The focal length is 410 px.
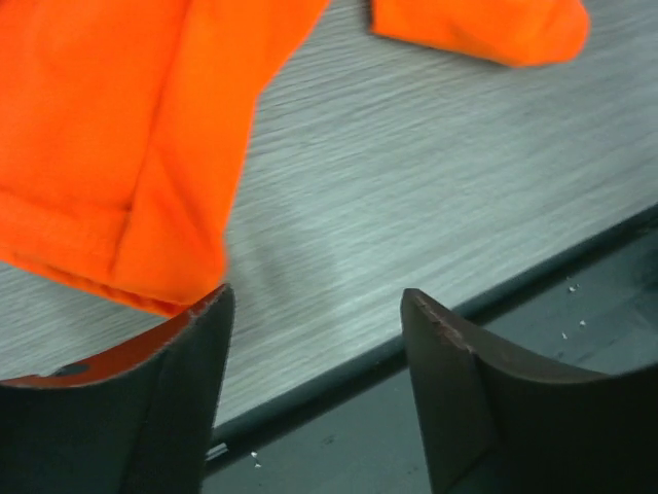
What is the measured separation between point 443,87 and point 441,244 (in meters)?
0.090

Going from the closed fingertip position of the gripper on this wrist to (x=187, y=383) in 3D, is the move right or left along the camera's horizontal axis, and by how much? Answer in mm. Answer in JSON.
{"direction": "left", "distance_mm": 33}

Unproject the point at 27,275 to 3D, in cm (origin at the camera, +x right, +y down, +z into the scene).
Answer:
(-12.9, 1.1, 16.9)

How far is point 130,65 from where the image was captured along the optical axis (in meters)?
0.169

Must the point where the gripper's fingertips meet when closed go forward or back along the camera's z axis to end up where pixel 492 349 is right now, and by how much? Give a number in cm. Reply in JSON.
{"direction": "back", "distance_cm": 5.9}

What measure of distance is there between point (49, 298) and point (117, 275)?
0.033 meters

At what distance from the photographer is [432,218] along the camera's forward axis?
0.233 m

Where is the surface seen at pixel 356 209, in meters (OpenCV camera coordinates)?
(0.014, -0.021, 0.217)

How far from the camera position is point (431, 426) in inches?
4.64

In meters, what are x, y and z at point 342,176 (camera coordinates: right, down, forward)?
(0.007, -0.038, 0.214)

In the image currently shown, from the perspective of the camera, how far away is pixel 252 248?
0.200 m

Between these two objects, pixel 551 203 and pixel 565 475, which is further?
pixel 551 203

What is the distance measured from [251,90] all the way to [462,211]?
0.137m

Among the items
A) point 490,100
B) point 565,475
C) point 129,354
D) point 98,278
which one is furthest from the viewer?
point 490,100

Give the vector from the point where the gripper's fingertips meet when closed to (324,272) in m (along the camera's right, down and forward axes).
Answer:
(0.000, -0.006, 0.065)

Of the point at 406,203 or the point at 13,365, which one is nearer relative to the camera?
the point at 13,365

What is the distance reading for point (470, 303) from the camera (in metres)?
0.247

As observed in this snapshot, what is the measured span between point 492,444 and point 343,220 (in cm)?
15.1

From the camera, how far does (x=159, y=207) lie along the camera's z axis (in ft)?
0.568

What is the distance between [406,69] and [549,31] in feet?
0.268

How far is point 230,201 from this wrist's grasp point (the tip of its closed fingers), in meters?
0.067

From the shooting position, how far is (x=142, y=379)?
0.251 feet

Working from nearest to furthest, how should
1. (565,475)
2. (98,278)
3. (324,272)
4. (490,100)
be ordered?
1. (565,475)
2. (98,278)
3. (324,272)
4. (490,100)

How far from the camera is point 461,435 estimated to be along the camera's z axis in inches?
3.68

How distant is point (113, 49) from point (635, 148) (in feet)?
1.089

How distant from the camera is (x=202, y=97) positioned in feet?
0.567

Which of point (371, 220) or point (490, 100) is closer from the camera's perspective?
point (371, 220)
